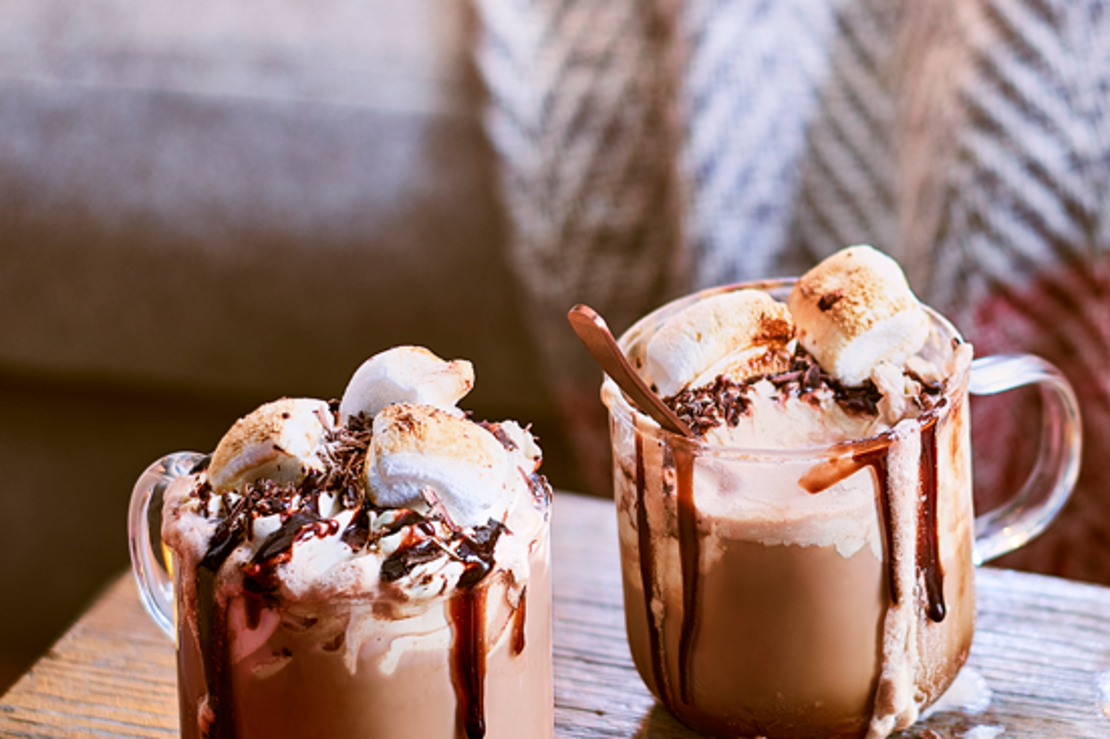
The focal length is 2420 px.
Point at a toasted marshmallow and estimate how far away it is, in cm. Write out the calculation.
Position in the image: (438, 464)
Edges: (371, 437), (512, 492)
Apparent span = sqrt((512 - 371)**2 + (492 - 437)**2) = 151 px
Actual span ~ 3.4 cm
Distance = focal length * actual span / apparent span = 2420 * 3.4 / 151 = 54.5 cm
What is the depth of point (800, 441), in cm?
59.8
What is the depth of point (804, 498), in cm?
59.2
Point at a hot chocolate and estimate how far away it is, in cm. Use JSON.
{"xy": [365, 639], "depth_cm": 53.4}
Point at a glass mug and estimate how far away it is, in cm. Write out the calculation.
Position in the image: (820, 556)
Edges: (627, 637), (1078, 444)
Apparent span = sqrt((1078 - 627)**2 + (637 - 444)**2) = 491 px
Actual span ~ 12.4 cm
Distance = focal length * actual span / apparent span = 2420 * 12.4 / 491 = 61.1 cm
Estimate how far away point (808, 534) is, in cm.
59.4
